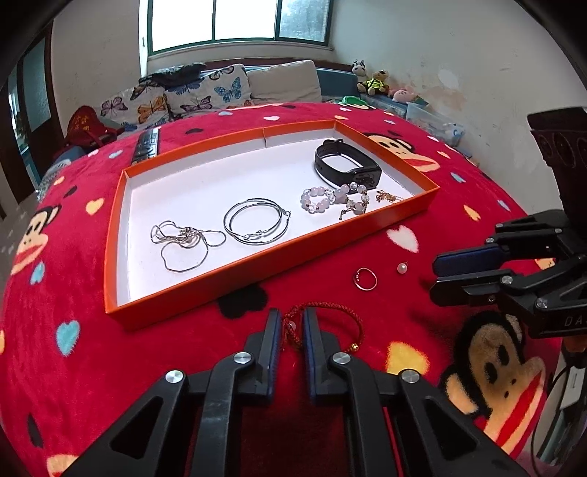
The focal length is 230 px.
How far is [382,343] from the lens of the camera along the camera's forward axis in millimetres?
123

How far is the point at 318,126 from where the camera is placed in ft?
0.924

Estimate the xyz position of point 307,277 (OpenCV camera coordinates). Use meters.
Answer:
(0.009, 0.015, 0.152)

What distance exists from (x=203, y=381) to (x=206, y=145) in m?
0.250

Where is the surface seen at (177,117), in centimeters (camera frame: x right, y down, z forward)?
(-79.6, -94.8, 118.7)

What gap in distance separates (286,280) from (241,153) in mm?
188

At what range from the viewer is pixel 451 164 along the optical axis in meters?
0.326

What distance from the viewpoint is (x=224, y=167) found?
23.5cm

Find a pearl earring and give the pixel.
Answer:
(402,268)

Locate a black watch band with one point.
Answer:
[347,165]

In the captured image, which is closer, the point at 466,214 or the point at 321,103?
the point at 466,214

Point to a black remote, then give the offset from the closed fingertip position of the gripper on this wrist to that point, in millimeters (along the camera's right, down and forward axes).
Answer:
(146, 145), offset (-221, -200, 127)

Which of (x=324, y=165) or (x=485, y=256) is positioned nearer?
(x=485, y=256)

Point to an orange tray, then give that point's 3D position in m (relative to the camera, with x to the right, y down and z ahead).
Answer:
(256, 266), at (-0.022, 0.006, 0.132)

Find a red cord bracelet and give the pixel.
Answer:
(330, 316)

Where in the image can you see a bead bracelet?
(330, 200)

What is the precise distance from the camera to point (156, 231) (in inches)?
6.72

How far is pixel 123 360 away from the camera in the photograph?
0.330 ft

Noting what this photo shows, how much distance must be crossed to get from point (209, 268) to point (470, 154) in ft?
6.222

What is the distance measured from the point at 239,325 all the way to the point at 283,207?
0.109 meters

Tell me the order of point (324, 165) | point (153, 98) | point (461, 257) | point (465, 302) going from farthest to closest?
point (153, 98) → point (324, 165) → point (461, 257) → point (465, 302)

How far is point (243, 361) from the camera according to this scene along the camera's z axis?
0.245 feet

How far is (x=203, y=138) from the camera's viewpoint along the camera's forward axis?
294 millimetres
